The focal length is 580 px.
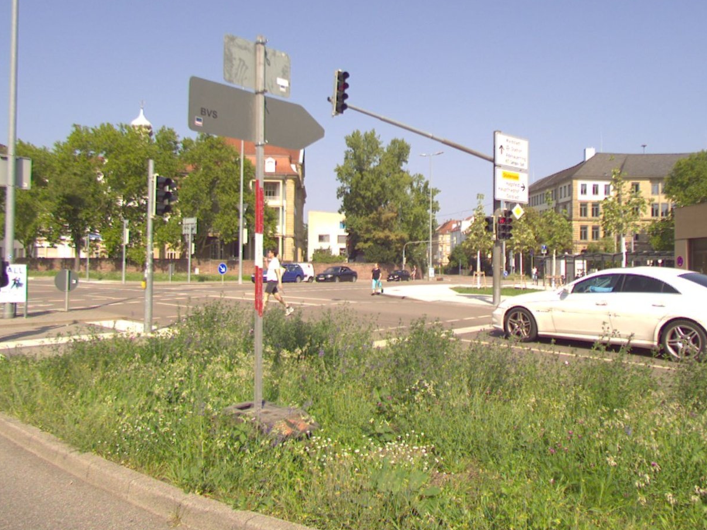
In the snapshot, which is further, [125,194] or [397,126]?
[125,194]

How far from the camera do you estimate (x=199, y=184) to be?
231ft

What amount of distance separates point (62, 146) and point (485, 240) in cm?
5998

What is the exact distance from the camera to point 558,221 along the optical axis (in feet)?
101

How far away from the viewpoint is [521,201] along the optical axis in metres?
21.4

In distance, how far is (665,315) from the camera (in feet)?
28.8

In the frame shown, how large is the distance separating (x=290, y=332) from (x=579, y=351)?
5263mm

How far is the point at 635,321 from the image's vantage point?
29.9ft

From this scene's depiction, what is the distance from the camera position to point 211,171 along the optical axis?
71.7m

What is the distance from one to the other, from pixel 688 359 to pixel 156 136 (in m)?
76.4

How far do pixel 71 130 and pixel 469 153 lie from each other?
67.7 meters

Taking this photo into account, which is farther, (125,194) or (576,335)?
(125,194)

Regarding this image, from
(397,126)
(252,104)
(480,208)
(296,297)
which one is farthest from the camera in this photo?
(480,208)

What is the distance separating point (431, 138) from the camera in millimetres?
18360

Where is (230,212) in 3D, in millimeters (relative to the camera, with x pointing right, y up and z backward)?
(-15322, 6343, -73463)

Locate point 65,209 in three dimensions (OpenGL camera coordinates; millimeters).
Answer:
(-26759, 5054, -55273)

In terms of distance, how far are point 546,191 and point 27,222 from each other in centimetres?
6455

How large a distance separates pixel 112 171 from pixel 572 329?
6888 centimetres

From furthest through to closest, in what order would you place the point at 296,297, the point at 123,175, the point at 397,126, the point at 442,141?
the point at 123,175, the point at 296,297, the point at 442,141, the point at 397,126

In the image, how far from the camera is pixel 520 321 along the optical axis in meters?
10.7

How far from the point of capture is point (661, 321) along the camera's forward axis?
881 cm

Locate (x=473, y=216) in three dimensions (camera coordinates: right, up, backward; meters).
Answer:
(7.64, 3.02, -36.74)

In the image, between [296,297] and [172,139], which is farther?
[172,139]
